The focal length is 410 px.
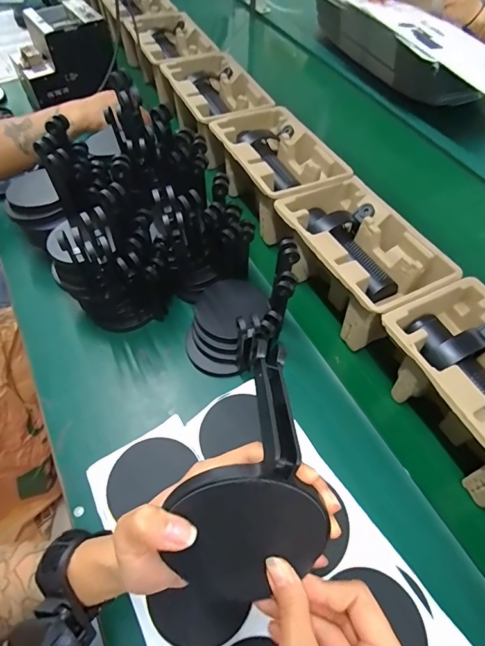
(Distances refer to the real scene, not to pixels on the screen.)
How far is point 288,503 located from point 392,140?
1.297 meters

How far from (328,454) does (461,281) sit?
0.905ft

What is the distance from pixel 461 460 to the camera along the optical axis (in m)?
0.474

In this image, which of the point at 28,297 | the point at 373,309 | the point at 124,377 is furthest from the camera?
the point at 28,297

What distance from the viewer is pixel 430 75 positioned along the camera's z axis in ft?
2.805

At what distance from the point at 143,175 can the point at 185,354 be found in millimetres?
269

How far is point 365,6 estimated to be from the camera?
0.943m

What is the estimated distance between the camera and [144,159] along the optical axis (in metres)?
0.554

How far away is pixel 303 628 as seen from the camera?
8.80 inches

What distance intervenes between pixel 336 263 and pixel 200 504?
354mm

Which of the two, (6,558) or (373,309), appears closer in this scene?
(6,558)

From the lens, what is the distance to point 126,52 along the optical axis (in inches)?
39.47

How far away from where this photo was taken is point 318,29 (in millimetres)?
1103

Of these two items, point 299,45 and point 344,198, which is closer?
point 344,198

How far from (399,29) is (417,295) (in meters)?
0.748

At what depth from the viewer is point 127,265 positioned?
0.471 meters

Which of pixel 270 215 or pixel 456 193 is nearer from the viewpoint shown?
pixel 270 215

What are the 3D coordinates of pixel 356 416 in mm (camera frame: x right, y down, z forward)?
(150, 123, 534)

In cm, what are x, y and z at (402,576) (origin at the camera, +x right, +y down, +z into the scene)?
(14.6, 23.2, 37.1)

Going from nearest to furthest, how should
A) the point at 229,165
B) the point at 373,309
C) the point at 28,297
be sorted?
the point at 373,309 < the point at 28,297 < the point at 229,165

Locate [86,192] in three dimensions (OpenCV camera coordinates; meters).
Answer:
(-0.214, -0.179, 0.557)

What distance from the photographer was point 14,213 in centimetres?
58.3

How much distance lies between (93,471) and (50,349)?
191 mm
